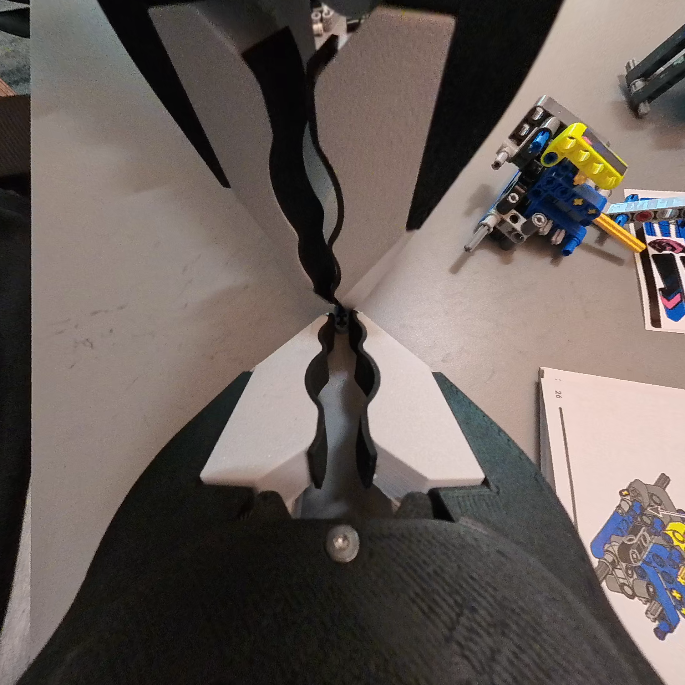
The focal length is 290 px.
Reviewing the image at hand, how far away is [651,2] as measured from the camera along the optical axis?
7.89 inches

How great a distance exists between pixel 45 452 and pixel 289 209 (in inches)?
6.87

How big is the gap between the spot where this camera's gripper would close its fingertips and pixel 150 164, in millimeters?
171

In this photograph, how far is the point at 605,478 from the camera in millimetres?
119

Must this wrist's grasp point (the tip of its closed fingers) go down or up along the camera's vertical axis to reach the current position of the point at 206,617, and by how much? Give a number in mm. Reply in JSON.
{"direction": "down", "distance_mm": 54}

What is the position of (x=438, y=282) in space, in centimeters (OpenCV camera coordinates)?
(5.3, -3.3, 15.7)

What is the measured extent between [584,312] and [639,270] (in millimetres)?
39

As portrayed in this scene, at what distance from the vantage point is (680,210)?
0.134m

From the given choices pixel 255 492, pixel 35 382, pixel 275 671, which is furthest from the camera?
pixel 35 382

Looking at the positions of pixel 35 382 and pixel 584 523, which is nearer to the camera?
pixel 584 523

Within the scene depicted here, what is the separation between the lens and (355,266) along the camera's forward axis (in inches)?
3.85

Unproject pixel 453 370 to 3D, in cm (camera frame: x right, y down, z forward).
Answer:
(5.6, 1.4, 14.4)

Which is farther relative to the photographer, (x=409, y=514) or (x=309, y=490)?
(x=309, y=490)

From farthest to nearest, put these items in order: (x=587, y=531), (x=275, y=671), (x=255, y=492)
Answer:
(x=587, y=531) > (x=255, y=492) > (x=275, y=671)

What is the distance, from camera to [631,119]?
0.176m

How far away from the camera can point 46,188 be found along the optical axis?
19.3 centimetres

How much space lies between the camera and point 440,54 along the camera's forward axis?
0.048m

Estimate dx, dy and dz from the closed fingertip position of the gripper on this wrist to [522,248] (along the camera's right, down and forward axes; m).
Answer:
(0.100, -0.038, 0.006)

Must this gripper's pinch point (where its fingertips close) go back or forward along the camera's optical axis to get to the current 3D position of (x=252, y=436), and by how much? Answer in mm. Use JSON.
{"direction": "back", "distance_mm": 80}

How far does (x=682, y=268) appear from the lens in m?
0.149

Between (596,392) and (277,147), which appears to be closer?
(277,147)

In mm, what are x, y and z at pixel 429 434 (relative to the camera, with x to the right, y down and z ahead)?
(22, 23, 73)

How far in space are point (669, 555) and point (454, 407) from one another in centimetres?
11.4

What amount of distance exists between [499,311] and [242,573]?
0.502 feet

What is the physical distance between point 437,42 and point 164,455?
0.098 m

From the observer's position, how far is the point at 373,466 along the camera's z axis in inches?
2.84

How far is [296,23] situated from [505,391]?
0.154 m
